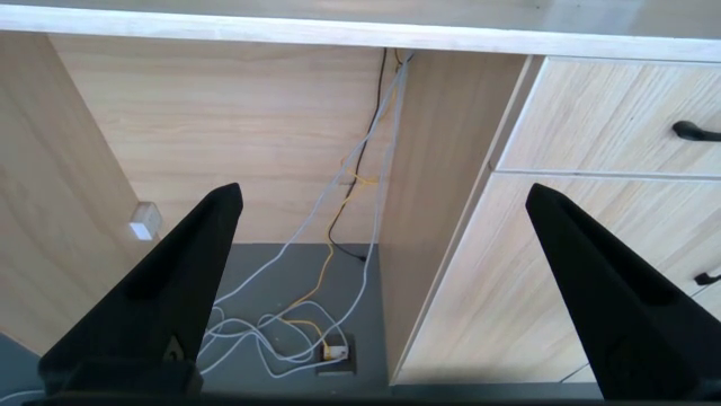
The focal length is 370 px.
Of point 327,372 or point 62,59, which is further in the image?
point 327,372

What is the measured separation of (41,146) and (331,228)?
0.780 m

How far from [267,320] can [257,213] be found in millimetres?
337

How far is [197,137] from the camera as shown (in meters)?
1.002

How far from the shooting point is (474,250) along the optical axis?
0.545 meters

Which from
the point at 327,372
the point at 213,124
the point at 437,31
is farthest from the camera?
the point at 327,372

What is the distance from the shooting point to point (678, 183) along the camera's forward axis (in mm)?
451

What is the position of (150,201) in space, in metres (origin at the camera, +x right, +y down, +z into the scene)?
(-0.656, -0.054, 1.175)

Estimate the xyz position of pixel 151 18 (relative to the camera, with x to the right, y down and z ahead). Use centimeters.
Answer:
(-16.1, -15.4, 28.8)

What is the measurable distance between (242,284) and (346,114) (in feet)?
2.165

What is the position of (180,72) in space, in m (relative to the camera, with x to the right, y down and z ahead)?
(-0.417, -0.336, 0.867)

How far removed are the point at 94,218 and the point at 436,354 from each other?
2.954 ft

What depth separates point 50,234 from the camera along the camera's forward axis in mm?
825

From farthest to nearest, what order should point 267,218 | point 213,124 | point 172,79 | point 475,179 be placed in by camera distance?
point 267,218
point 213,124
point 172,79
point 475,179

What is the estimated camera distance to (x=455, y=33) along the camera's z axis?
0.303 metres

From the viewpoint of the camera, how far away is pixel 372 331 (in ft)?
3.865

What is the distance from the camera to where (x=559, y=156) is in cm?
41.0

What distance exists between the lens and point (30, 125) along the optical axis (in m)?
0.773

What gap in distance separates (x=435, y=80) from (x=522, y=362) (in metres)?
0.668

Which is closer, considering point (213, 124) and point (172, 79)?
point (172, 79)

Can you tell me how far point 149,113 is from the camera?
0.943 metres

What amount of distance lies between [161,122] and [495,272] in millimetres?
872
